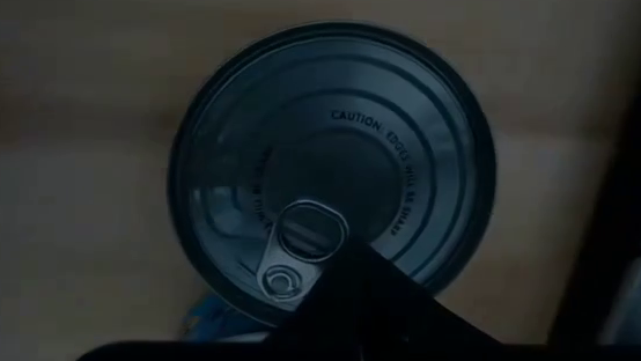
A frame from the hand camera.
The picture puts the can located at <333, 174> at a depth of 4.4 in.
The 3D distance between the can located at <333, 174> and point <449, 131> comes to 1.5 in.
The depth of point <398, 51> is 4.2 in.
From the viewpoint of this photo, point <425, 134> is 4.4 in away.
